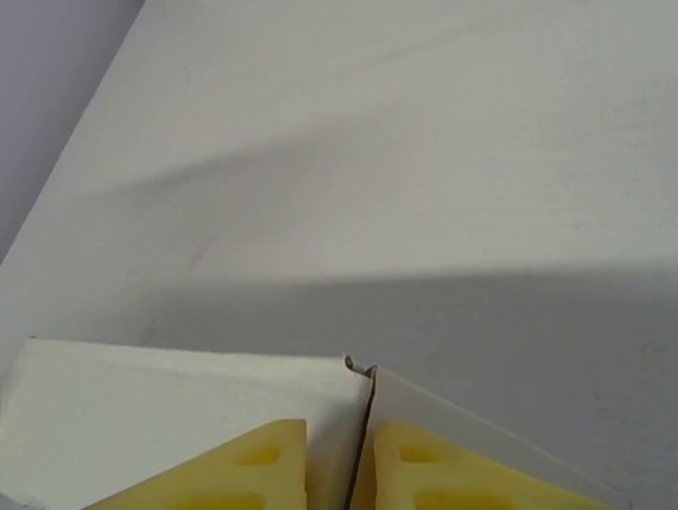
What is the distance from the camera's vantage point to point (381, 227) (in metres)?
0.260

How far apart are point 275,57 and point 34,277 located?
0.288 metres

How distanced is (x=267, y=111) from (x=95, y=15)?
441mm

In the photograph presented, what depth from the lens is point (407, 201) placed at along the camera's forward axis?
25.6cm

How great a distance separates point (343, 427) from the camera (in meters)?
0.097

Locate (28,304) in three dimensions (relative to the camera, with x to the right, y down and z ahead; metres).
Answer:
(-0.252, 0.040, 0.506)

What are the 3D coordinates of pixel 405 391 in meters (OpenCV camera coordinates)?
(0.011, 0.022, 0.103)

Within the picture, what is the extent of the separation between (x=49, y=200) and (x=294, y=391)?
57.7cm

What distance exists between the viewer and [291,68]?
38.2 cm

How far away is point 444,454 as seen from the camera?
0.083m

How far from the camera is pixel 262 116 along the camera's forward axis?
0.377 meters

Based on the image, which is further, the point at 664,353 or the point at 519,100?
the point at 519,100

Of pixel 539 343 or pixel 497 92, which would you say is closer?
pixel 539 343

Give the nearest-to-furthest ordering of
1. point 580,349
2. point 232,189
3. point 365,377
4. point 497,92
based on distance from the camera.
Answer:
point 365,377 < point 580,349 < point 497,92 < point 232,189

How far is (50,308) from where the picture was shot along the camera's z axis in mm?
469

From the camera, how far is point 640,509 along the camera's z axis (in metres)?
0.153

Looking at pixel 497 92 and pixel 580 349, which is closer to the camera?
pixel 580 349

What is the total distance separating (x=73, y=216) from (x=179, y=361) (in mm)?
444

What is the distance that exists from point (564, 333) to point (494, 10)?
0.522ft

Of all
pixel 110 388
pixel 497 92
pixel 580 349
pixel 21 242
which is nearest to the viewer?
pixel 110 388

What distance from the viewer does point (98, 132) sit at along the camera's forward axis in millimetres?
599

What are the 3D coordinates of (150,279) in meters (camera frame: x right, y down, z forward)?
(-0.114, 0.014, 0.380)

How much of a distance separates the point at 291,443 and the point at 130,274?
34.0cm
